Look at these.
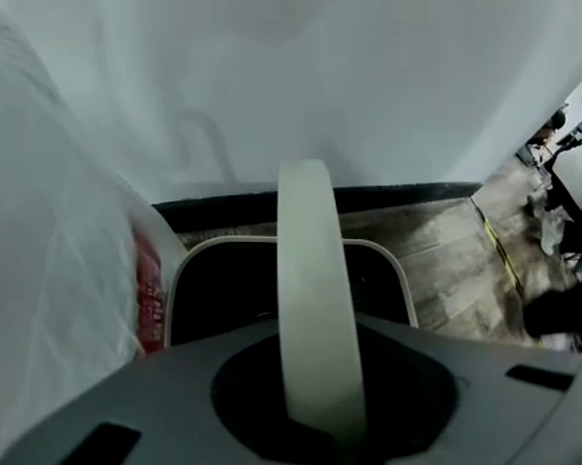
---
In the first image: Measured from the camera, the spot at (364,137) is 10 in away.
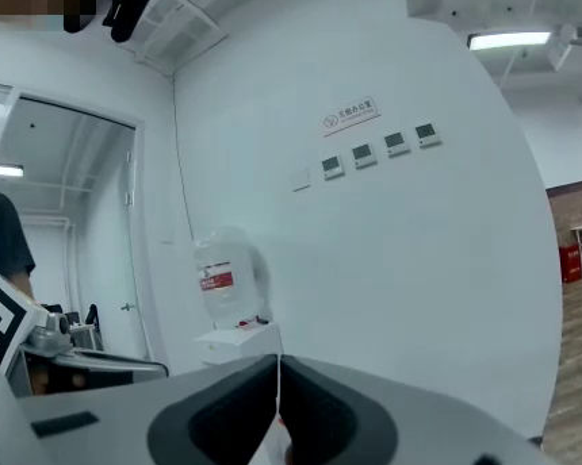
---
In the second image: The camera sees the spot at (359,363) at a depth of 29 in.
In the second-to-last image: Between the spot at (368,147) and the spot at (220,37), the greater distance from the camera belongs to the spot at (368,147).
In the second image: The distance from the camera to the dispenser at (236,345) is 27 in.
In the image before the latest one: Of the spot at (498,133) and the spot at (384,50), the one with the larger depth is the spot at (498,133).
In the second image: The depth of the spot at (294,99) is 39 in.
